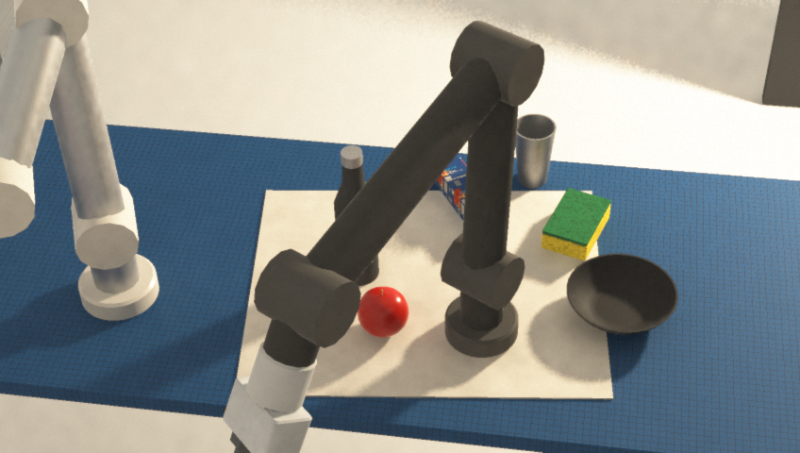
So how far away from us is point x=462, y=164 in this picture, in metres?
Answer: 2.18 m
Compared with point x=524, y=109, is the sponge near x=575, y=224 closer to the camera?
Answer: Yep
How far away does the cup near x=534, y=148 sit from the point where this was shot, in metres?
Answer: 2.13 m
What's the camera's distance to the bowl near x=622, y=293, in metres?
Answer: 2.01 m
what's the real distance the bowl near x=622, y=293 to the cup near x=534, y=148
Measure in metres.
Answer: 0.27 m
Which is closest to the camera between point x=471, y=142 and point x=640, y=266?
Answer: Point x=471, y=142
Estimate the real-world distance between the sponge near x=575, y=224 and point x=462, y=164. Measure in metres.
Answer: 0.22 m
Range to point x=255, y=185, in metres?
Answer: 2.22 m
